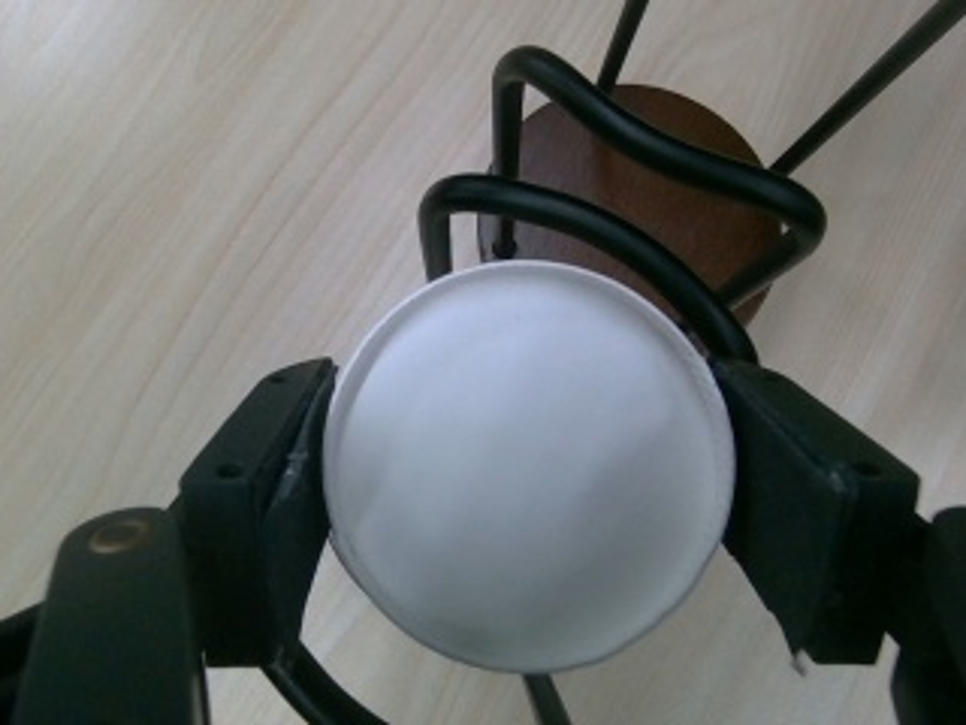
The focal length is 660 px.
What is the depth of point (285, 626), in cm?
7.4
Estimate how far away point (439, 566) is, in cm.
8.2
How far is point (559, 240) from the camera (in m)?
0.229
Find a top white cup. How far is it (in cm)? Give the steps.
Location: (526, 484)
Edge pixels: (381, 321), (670, 610)
Size in the image = √((670 - 381)² + (610 - 321)²) = 409 px
Actual size ≈ 5.1 cm
Distance = focal length × actual size / size in the image = 660 × 5.1 / 409 = 8.2 cm
